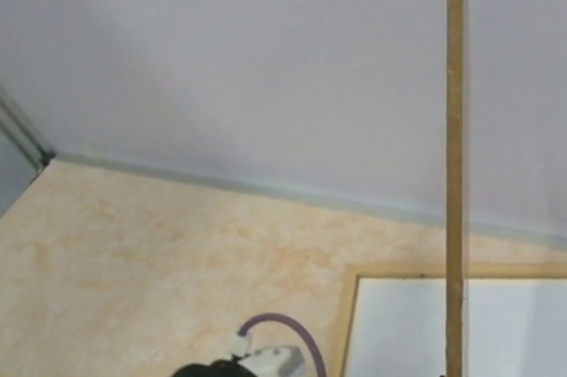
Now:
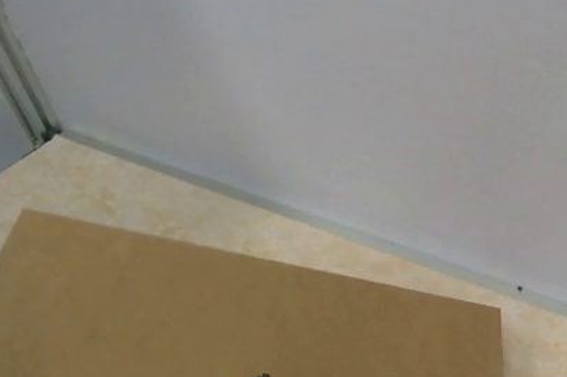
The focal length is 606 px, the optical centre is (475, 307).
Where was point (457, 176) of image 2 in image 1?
[377, 137]
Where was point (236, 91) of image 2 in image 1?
[185, 98]
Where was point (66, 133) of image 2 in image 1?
[59, 156]
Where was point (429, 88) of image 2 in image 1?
[333, 70]
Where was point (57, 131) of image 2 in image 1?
[52, 156]
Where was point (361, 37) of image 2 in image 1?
[268, 38]
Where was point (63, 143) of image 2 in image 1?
[59, 165]
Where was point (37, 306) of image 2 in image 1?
[67, 303]
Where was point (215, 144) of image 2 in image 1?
[181, 144]
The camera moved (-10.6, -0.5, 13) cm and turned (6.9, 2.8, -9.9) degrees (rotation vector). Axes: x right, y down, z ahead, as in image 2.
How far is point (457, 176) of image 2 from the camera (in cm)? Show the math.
In image 1: (377, 137)
Lens distortion: small
Corrected for the turn = (377, 137) rotated by (-6.9, -2.8, 9.9) degrees = (374, 196)
Shift in x = 374 - 457 = -83 px
Pixels from centre = 374 - 475 = -101 px
Depth = (focal length × move right - pixels from centre × move ahead) / shift = (606 × (-10.6) - (-101) × 13) / (-83) = (-6423.6 - (-1313)) / (-83) = -5110.6 / (-83) = 61.6 cm
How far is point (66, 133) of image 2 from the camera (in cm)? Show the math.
In image 1: (59, 156)
Lens distortion: too large to triangulate
Estimated depth ≈ 76.4 cm
